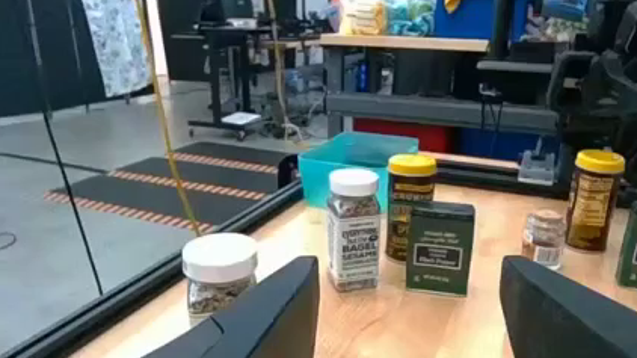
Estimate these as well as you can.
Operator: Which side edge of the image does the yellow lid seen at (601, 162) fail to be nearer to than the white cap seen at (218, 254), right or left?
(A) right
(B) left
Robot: B
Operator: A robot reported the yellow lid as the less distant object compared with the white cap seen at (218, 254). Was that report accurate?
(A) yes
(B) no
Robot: B
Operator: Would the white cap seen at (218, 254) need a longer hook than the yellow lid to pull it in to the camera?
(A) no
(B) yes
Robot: A
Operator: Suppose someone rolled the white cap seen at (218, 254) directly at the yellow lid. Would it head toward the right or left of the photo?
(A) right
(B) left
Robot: A
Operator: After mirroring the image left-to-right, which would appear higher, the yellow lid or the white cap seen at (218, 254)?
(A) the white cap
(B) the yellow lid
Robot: B
